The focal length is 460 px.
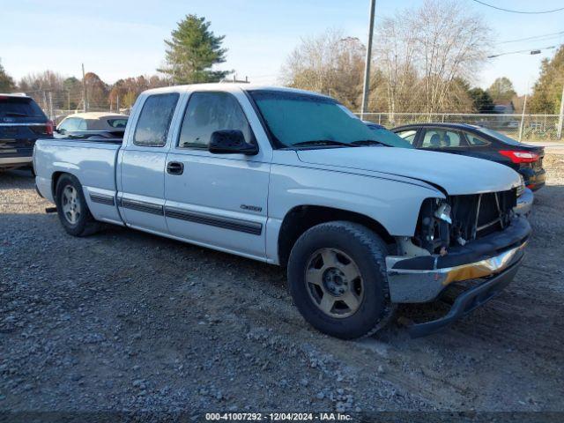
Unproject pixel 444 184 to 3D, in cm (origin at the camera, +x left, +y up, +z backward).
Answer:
(-105, 17, -297)

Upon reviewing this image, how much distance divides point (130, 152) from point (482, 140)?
6.20 m

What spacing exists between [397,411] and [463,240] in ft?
4.19

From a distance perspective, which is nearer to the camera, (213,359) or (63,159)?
(213,359)

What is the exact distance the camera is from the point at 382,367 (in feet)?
10.0

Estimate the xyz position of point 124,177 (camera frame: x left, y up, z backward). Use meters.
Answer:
(1.70, 0.37, -4.96)

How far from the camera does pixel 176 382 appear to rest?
2.85m

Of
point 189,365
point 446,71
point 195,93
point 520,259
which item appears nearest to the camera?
point 189,365

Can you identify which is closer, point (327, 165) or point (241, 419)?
point (241, 419)

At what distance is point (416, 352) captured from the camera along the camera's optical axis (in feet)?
10.8

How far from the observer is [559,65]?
143 ft

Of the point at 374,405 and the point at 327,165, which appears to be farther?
the point at 327,165

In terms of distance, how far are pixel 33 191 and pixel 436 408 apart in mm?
9342

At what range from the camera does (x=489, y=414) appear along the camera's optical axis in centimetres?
261

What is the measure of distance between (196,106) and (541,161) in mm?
6554

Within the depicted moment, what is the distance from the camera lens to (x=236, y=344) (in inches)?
131

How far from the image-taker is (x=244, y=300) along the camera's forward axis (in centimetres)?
409

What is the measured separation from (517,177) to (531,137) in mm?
26515

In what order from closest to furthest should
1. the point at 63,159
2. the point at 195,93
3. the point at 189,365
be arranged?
1. the point at 189,365
2. the point at 195,93
3. the point at 63,159

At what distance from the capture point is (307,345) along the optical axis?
3.32 m

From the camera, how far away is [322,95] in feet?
15.8

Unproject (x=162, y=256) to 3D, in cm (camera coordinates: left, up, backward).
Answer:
(137, -51, -528)

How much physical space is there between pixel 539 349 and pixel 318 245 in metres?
1.76
